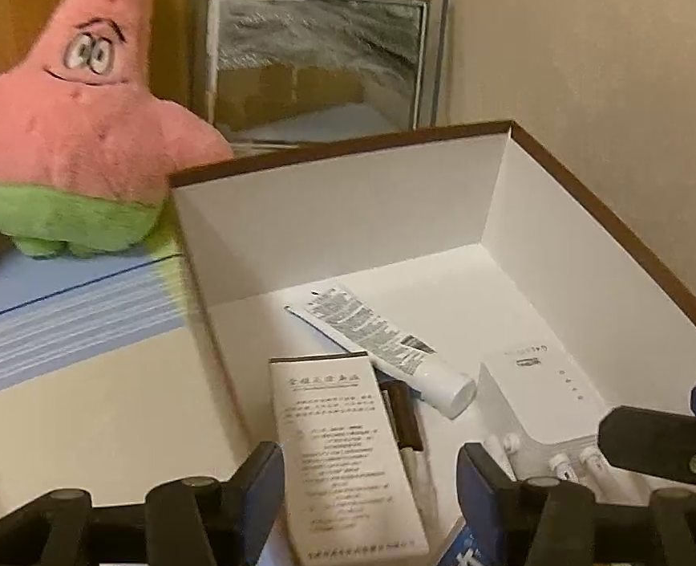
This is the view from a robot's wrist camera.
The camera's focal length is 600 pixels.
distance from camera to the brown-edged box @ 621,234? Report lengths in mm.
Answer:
337 mm.
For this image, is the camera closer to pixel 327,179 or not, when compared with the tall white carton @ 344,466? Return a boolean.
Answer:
False
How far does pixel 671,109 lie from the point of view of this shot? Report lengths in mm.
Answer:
355 mm.
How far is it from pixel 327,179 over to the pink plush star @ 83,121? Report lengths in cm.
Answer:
17.3 cm.
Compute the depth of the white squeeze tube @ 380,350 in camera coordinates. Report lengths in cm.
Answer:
38.2 cm.
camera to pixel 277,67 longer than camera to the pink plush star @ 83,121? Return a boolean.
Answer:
True
